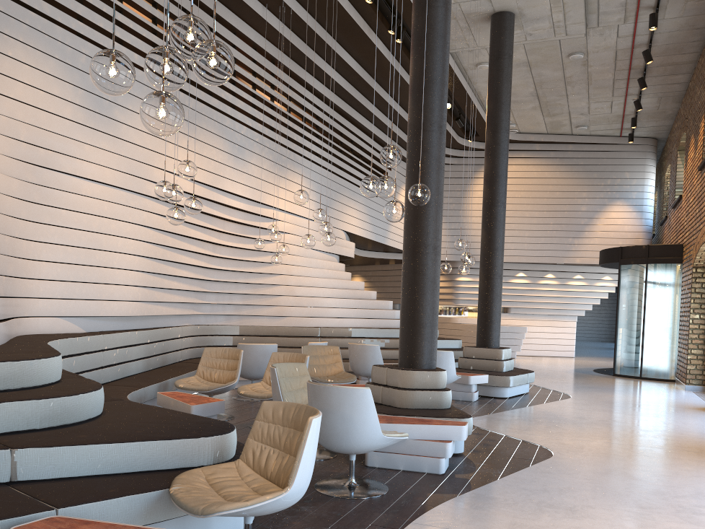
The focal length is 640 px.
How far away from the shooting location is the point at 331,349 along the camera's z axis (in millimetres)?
8388

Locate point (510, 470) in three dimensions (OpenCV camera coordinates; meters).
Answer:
(1.30, 1.68, 5.08)

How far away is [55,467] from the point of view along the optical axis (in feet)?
9.86

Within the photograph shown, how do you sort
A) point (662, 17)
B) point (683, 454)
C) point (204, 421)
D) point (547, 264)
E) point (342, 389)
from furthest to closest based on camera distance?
1. point (547, 264)
2. point (662, 17)
3. point (683, 454)
4. point (342, 389)
5. point (204, 421)

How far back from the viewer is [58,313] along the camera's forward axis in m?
6.30

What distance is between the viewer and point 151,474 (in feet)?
10.5

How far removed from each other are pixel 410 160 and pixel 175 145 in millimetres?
3392

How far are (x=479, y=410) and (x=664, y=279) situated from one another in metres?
6.93

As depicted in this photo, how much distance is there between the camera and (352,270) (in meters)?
22.2

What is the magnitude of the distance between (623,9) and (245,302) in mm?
7673

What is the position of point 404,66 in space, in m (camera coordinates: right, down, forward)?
(0.99, -3.78, 12.74)

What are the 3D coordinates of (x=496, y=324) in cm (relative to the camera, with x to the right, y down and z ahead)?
(231, 97, 1021)

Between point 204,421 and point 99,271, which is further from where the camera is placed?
point 99,271

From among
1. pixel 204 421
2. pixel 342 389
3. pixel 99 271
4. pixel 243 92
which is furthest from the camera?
pixel 243 92

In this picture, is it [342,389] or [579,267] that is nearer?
[342,389]

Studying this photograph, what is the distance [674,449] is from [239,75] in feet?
25.2

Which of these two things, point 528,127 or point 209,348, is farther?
point 528,127

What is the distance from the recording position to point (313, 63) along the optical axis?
11293 millimetres

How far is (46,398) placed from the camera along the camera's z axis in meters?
3.36

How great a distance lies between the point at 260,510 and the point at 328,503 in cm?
134

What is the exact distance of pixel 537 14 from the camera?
10.6m

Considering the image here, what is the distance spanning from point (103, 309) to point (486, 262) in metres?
5.97

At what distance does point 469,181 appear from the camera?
18.3 metres
